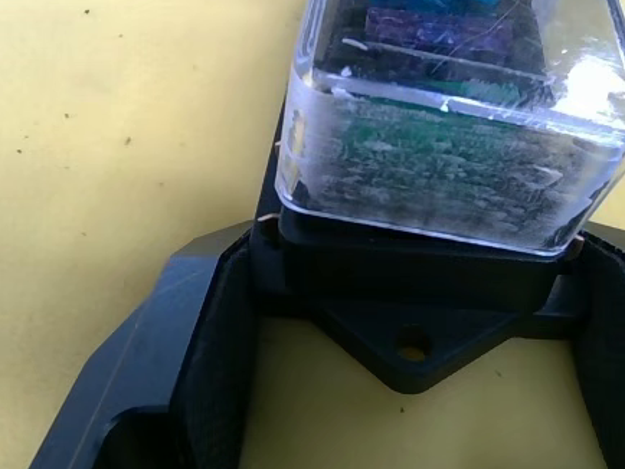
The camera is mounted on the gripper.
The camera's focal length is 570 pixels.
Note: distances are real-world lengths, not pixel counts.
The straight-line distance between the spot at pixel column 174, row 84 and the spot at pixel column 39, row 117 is 29 mm.
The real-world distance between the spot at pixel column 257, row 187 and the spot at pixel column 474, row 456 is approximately 61 mm.
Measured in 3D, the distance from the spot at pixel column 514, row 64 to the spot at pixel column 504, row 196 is 16 mm.
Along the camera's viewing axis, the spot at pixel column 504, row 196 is 66 mm out.
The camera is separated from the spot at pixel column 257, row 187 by 111 mm.
